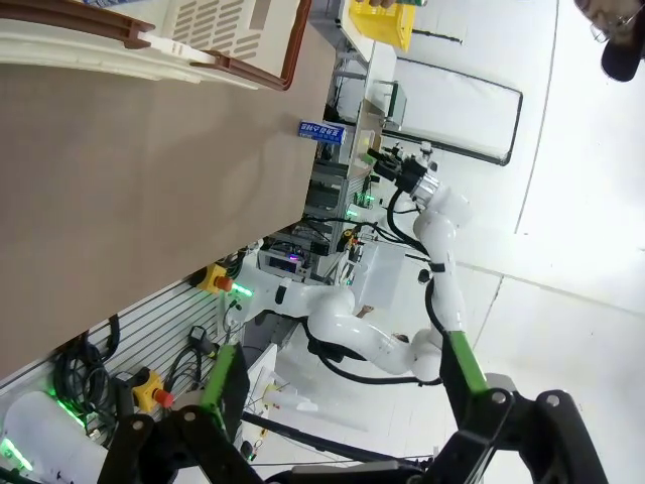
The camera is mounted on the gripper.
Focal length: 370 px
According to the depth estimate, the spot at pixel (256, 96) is 2.4 feet from the camera.
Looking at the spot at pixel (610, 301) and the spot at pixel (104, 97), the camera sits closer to the spot at pixel (104, 97).
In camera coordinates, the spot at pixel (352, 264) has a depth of 10.8 feet.
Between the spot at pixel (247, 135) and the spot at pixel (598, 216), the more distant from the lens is the spot at pixel (598, 216).
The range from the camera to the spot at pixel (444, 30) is 12.5 feet.
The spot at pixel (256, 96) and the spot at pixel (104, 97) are 1.3 feet apart.
